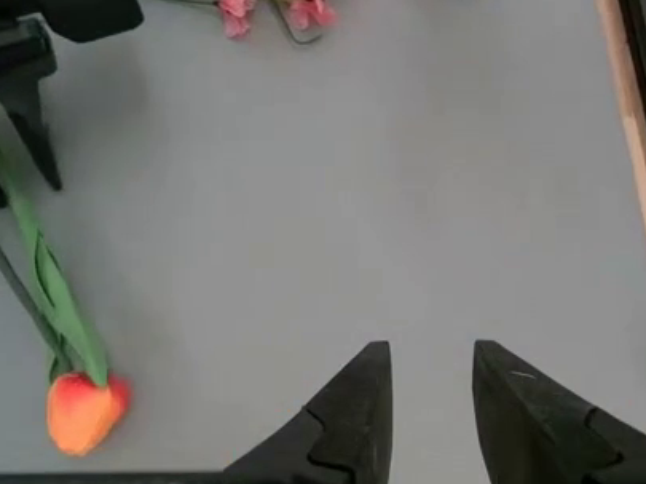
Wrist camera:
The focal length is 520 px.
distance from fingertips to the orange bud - 22.1 cm.
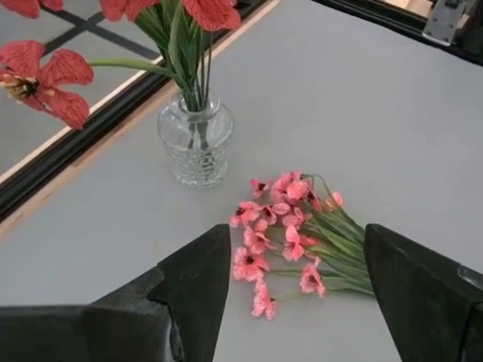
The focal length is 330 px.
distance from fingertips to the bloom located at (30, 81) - 10.3 cm.
